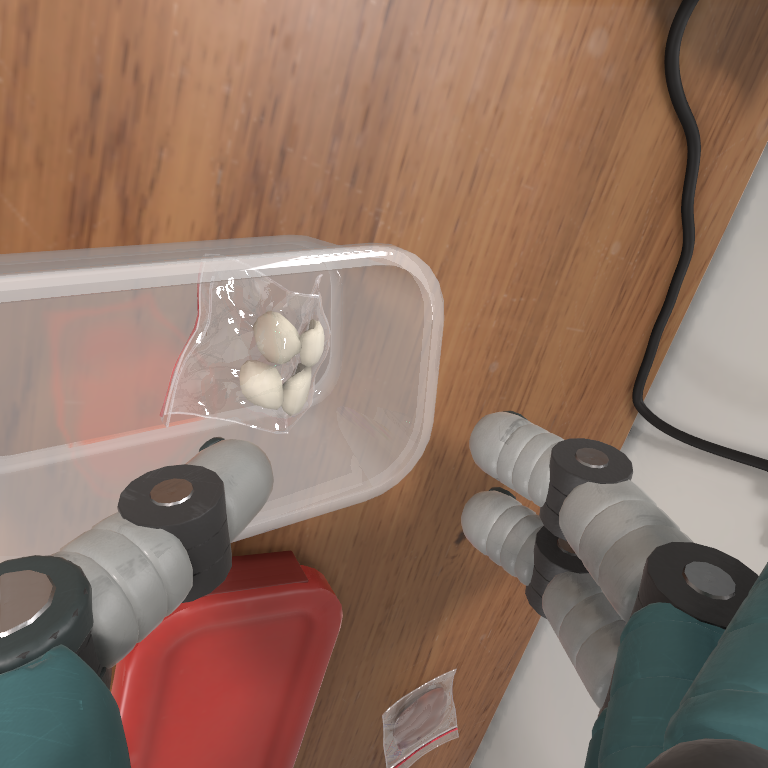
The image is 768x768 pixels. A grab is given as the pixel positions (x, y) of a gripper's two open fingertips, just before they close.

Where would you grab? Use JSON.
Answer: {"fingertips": [[211, 328], [325, 352]]}

